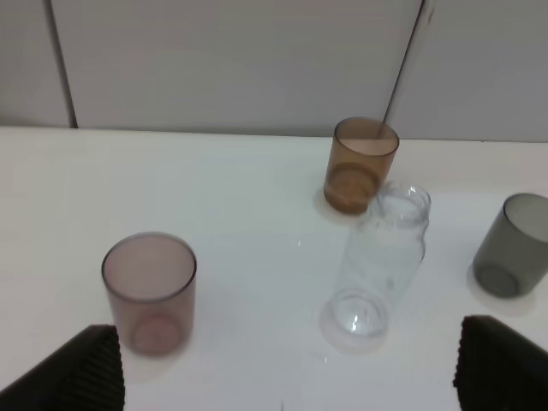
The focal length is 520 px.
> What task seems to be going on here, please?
Picking up or arranging cups
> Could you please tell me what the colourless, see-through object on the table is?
A clear glass or tumbler
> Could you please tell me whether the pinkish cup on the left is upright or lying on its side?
The pinkish cup is standing upright.
> How much distance separates the camera from the smoky grey cup near [512, 245]? Round it.
47 centimetres
